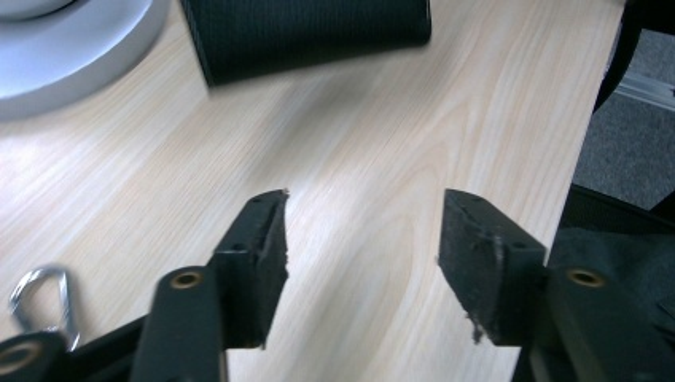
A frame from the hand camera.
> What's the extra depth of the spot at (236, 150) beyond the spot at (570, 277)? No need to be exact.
approximately 11 centimetres
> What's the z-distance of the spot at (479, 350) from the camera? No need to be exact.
approximately 13 centimetres
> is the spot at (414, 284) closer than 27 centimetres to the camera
yep
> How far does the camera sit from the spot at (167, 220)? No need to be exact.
approximately 16 centimetres
